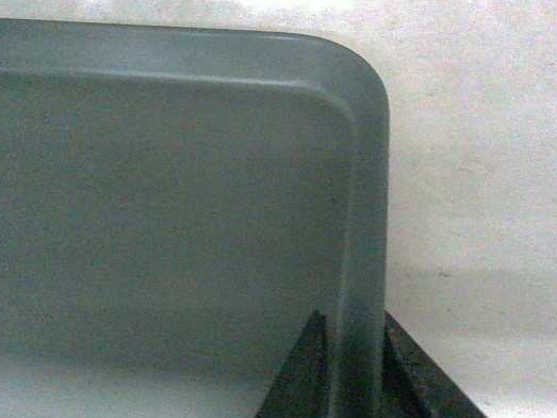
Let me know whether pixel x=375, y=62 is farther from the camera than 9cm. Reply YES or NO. YES
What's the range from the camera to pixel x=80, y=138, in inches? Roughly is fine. 6
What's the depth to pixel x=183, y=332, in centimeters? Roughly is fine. 10
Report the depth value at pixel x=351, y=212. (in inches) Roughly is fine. 5
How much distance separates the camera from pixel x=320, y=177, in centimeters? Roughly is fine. 13
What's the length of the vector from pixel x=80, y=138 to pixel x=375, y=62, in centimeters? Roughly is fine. 11
